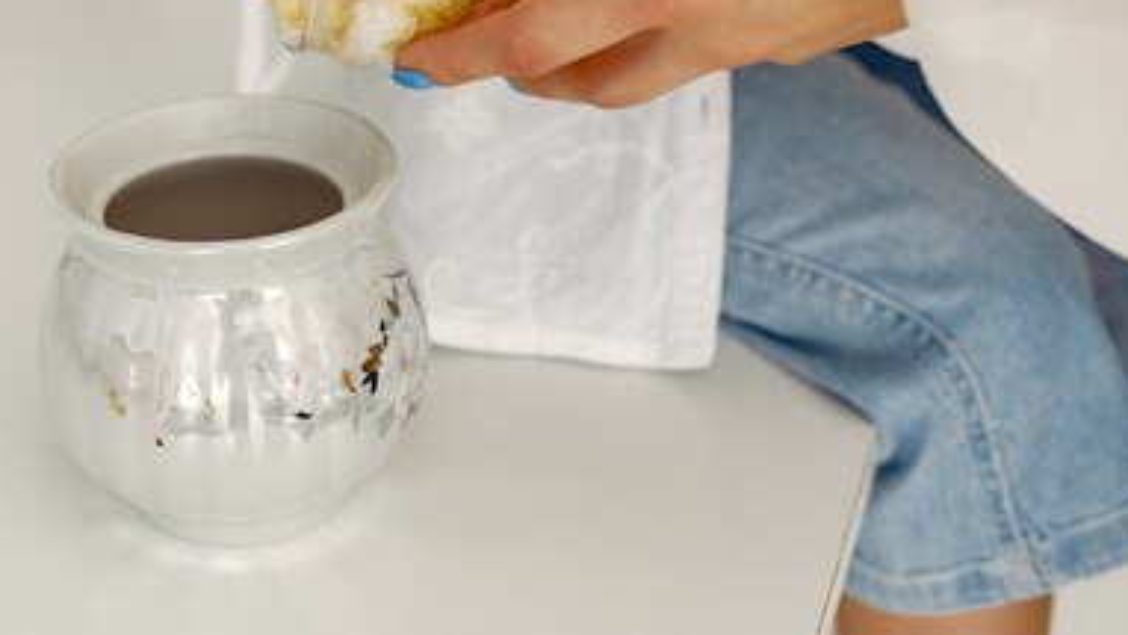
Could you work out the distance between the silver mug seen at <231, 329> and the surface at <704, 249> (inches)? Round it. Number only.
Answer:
7
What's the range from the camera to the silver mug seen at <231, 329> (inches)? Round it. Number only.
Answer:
25
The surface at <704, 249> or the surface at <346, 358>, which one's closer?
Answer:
surface at <346, 358>
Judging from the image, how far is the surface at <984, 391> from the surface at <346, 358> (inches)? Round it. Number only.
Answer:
8
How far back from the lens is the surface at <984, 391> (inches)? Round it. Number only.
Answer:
29
